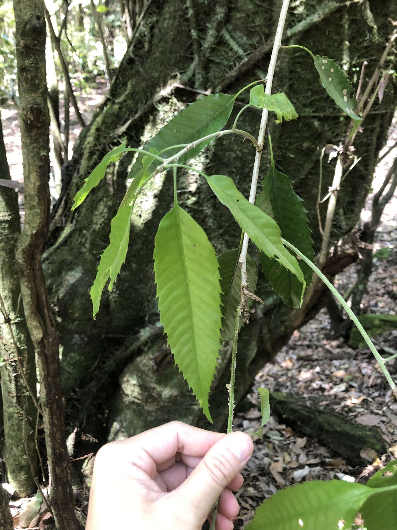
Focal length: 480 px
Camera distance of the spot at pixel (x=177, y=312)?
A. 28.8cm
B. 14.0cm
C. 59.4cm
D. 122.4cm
A. 28.8cm
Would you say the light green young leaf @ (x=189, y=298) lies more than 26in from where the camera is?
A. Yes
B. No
B. No
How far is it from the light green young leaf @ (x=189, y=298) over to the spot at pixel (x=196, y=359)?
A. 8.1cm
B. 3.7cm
B. 3.7cm
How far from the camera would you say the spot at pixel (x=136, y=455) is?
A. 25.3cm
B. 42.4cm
B. 42.4cm
